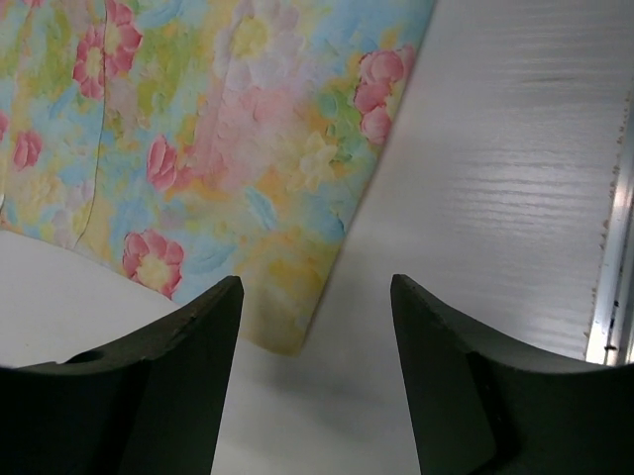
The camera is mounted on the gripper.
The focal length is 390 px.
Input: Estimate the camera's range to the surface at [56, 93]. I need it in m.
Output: ~0.253 meters
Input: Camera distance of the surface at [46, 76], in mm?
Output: ~258 millimeters
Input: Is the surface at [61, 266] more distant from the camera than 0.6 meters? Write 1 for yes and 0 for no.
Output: 0
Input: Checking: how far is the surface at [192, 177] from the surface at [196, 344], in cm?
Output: ~12.1 centimeters
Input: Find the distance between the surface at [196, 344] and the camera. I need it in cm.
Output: ~9.6 centimeters
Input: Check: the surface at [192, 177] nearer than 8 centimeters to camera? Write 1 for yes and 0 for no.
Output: 0
